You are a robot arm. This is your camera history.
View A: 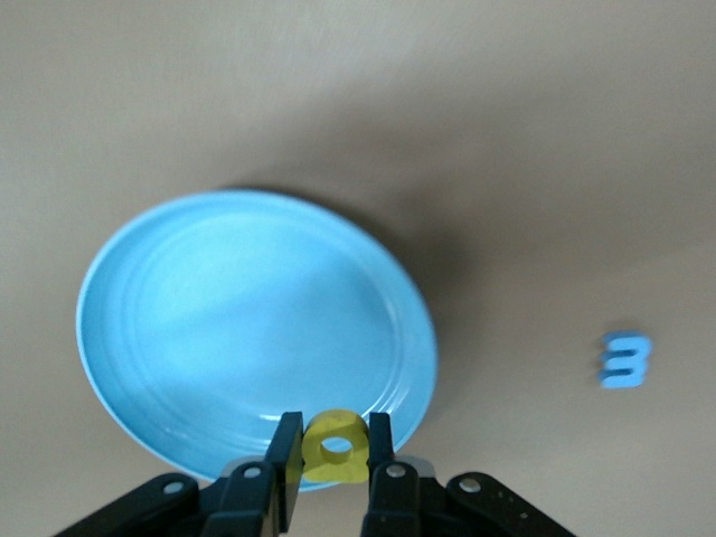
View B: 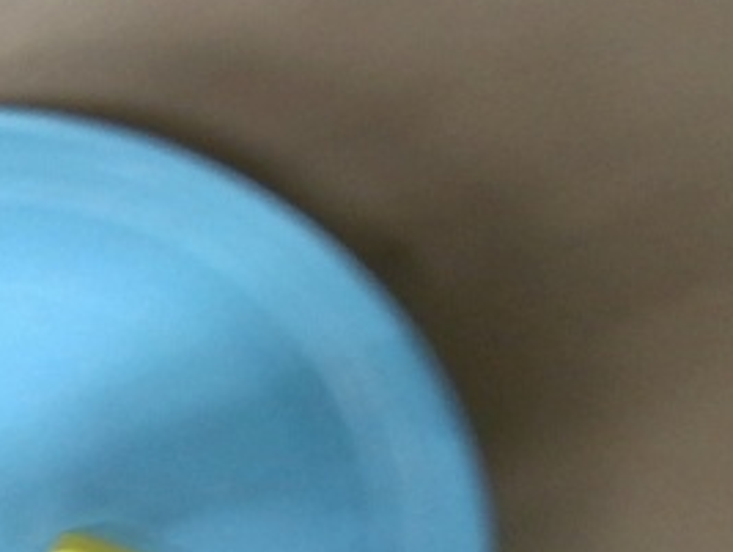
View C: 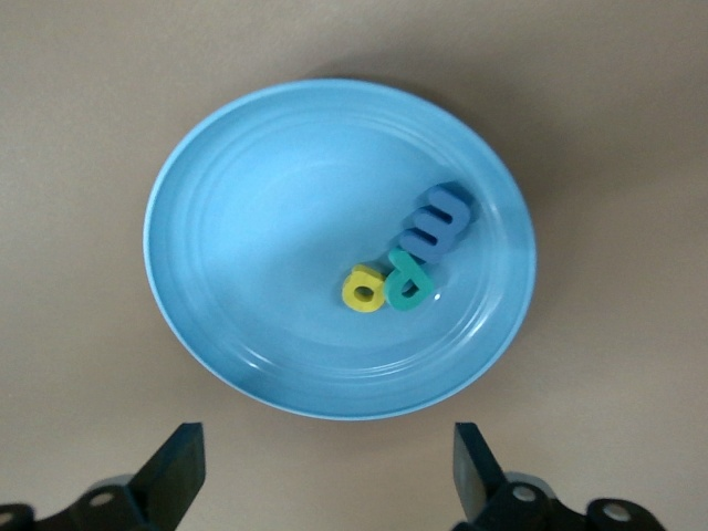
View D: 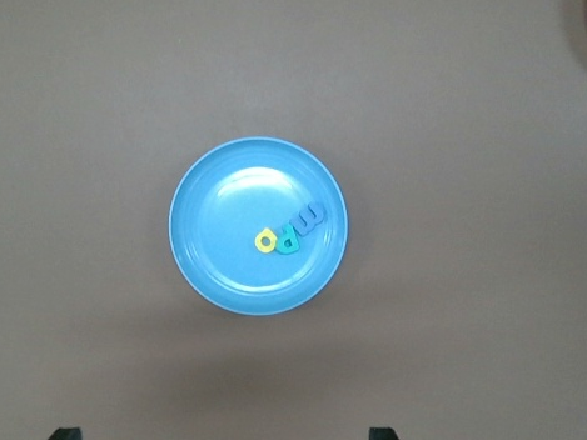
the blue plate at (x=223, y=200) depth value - 21.7 inches
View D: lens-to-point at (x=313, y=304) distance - 22.6 inches
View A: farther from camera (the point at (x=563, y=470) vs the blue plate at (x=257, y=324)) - the point at (x=563, y=470)
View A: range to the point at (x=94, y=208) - 9.1 inches
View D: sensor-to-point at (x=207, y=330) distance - 22.2 inches
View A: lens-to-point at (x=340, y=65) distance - 7.9 inches
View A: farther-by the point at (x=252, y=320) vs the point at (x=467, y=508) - 5.9 inches
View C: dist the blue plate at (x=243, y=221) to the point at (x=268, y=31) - 3.6 inches
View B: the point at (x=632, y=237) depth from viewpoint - 8.9 inches
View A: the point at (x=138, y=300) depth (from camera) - 9.6 inches
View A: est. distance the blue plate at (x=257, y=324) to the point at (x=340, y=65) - 5.7 inches
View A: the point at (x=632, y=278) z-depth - 9.5 inches
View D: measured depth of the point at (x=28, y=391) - 21.7 inches
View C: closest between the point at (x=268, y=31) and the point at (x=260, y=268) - the point at (x=268, y=31)
